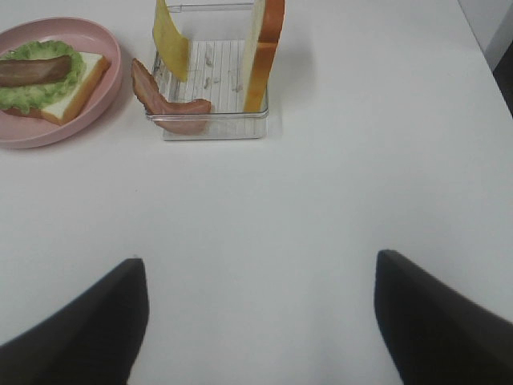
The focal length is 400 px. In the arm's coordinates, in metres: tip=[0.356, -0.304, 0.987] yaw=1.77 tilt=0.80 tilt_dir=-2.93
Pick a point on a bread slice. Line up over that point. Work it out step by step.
Bread slice: at (262, 38)
Where the gripper would land: (252, 337)
Offset right in the picture ≈ 0.010 m
Offset up in the picture ≈ 0.266 m
Picture right, in the arm's axes = (cos(yaw), sin(yaw)) = (cos(1.77), sin(1.77)) = (-0.198, 0.980)
Picture up, in the arm's axes = (-sin(yaw), cos(yaw)) = (-0.980, -0.198)
Move = offset right × picture right + offset up × picture up = 0.010 × (-0.198, 0.980) + 0.266 × (-0.980, -0.198) = (-0.263, -0.043) m
New position = tip + move = (0.356, -0.304) + (-0.263, -0.043) = (0.093, -0.347) m
Length of the move = √((-0.263)² + (-0.043)²) = 0.266 m
Lined up before the move (within 0.02 m)? 0.266 ≥ 0.02, so no
